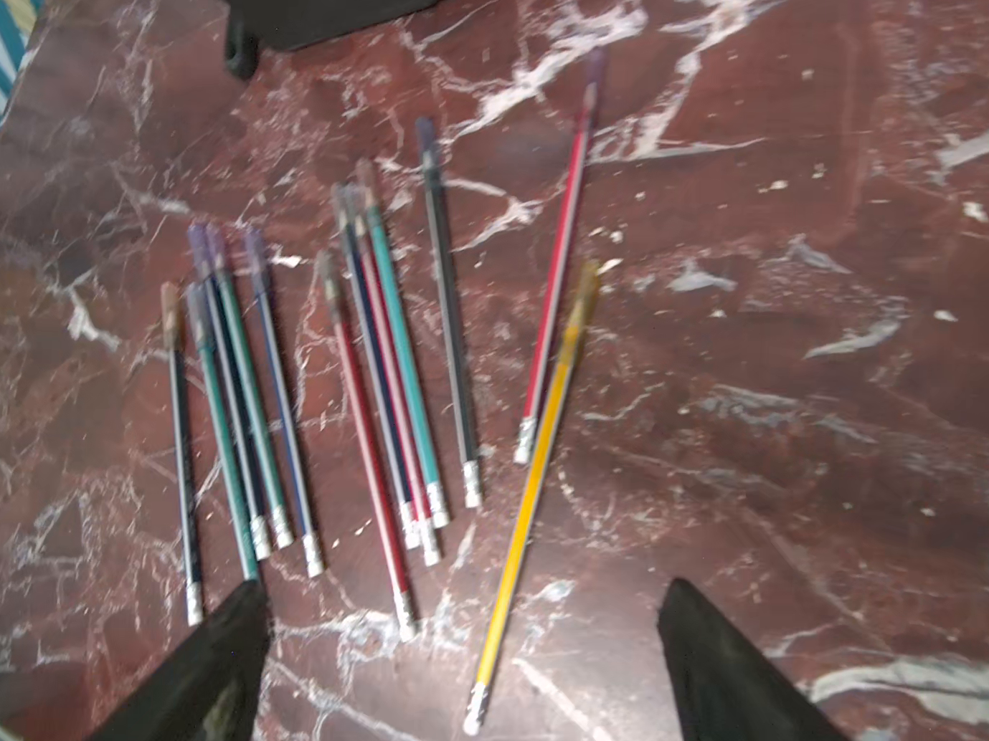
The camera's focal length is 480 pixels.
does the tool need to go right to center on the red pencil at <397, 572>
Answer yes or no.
no

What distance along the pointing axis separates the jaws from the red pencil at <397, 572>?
9.5 cm or so.

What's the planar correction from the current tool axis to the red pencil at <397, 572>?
You'd move 3.1 cm to the left and 11.2 cm down.

